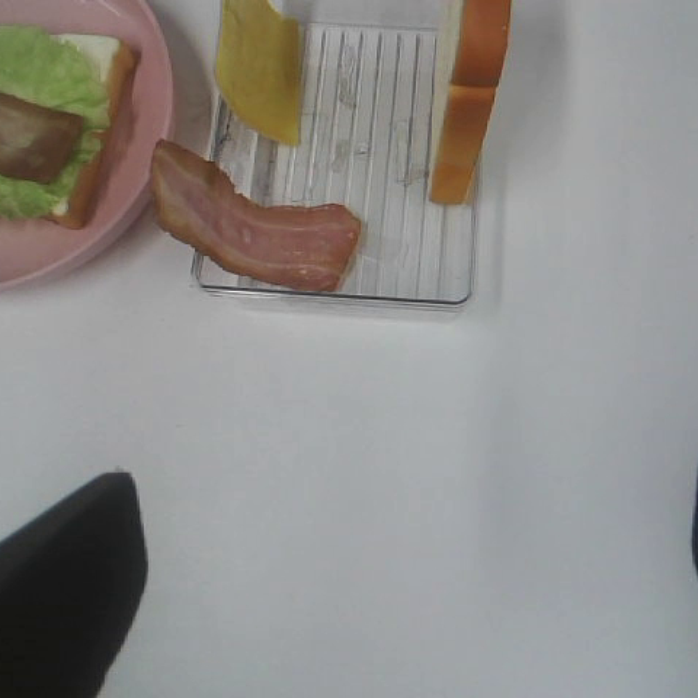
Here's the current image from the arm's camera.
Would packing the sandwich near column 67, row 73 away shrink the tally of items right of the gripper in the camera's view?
no
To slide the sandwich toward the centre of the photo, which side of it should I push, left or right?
left
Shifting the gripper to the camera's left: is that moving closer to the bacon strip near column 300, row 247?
yes
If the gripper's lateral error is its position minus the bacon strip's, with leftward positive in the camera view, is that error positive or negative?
negative
